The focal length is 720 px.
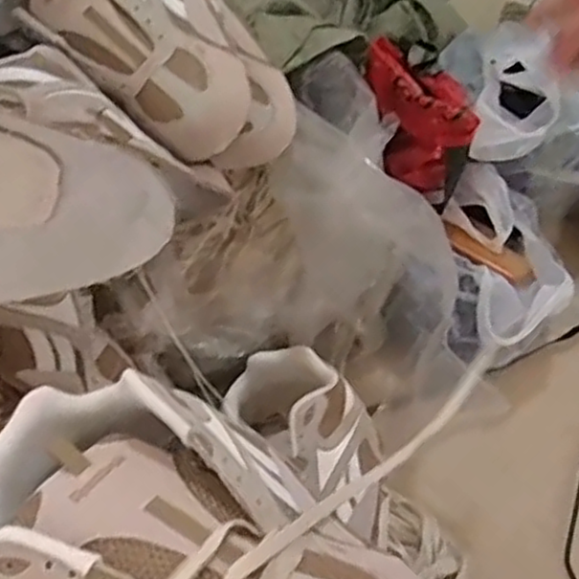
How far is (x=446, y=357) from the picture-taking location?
2.175ft

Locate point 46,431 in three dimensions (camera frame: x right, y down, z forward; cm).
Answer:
(-13.5, 7.8, 42.0)

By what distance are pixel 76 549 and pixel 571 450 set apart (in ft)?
2.038

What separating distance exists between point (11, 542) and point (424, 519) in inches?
17.40

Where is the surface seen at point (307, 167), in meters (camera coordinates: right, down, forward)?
(0.018, -0.118, 0.685)

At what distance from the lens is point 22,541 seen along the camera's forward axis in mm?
337

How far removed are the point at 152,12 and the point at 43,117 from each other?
15.5 centimetres

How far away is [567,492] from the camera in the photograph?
776 mm

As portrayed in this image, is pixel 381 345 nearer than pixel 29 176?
No

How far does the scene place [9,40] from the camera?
678 millimetres

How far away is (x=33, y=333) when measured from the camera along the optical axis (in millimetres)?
572

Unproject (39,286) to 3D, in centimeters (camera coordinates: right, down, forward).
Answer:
(-18.2, -0.3, 54.3)

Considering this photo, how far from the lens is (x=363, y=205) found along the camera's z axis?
668mm

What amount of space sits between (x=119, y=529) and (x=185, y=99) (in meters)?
0.372

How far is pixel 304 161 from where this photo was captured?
0.686 m

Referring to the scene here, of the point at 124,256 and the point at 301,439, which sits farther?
the point at 301,439

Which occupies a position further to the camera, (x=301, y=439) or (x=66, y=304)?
(x=301, y=439)

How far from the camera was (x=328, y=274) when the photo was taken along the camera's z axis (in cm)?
71.4

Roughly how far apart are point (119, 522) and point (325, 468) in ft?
1.042

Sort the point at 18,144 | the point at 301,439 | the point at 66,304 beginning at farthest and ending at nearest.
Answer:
1. the point at 301,439
2. the point at 66,304
3. the point at 18,144

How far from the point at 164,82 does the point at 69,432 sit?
31.4cm

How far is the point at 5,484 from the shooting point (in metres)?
0.399

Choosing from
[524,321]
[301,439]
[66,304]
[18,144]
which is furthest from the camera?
[524,321]
